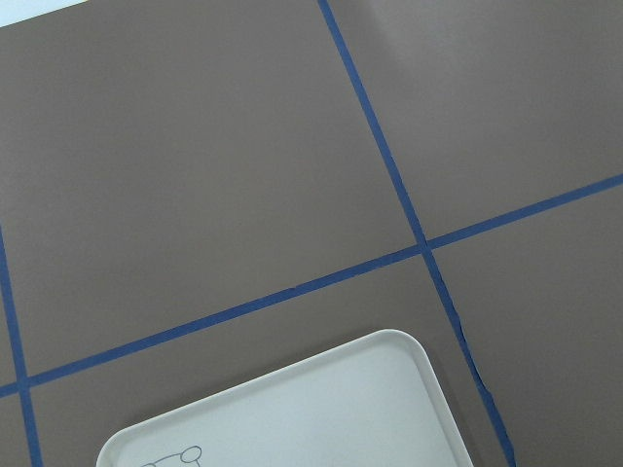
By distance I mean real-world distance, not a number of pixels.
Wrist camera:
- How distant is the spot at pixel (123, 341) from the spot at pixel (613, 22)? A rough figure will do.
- roughly 62 cm
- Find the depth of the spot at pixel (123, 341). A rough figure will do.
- Roughly 43 cm.
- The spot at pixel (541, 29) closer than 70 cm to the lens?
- yep
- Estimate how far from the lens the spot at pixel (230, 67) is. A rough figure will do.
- The depth is 50 cm.
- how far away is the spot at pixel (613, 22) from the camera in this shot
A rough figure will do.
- It's about 50 cm away.
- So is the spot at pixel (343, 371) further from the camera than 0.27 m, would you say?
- yep
